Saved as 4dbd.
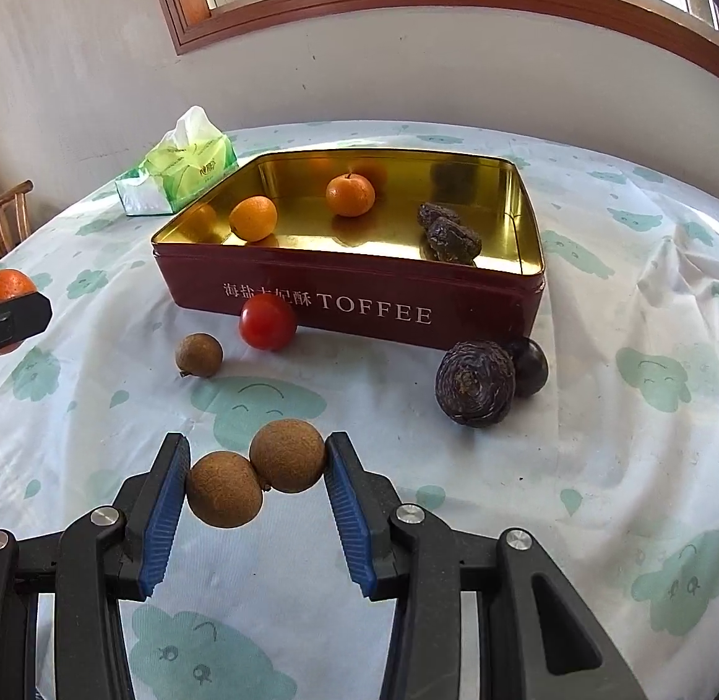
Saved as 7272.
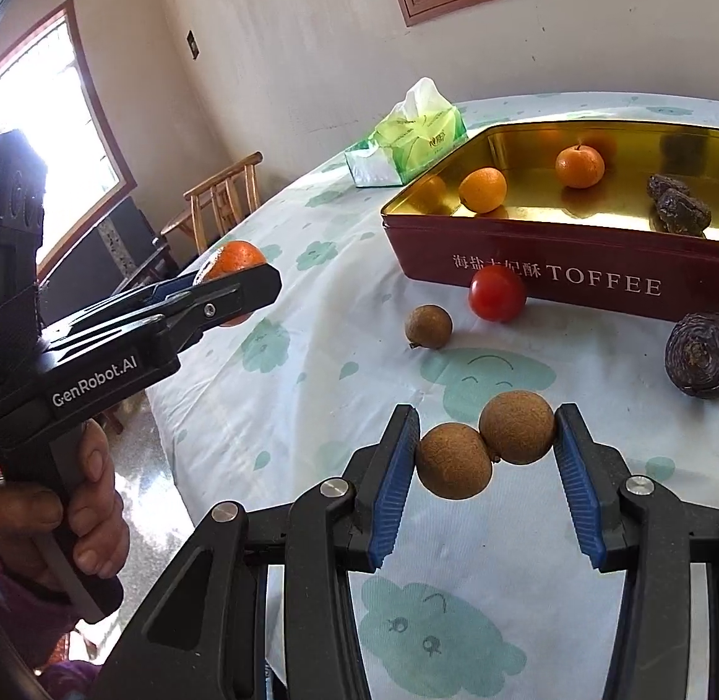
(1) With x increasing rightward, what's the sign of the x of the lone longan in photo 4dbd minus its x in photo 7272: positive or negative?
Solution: Negative
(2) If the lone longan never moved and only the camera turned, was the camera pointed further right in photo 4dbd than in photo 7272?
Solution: Yes
